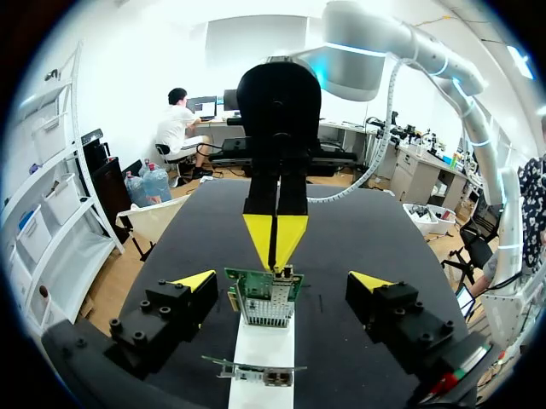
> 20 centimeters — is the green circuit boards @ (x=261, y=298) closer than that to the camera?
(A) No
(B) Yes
(B) Yes
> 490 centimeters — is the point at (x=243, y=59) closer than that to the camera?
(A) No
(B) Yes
(B) Yes
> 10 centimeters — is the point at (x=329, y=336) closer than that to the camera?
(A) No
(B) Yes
(A) No
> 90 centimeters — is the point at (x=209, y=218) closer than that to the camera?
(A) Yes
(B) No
(A) Yes
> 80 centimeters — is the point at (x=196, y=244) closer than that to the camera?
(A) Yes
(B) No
(A) Yes
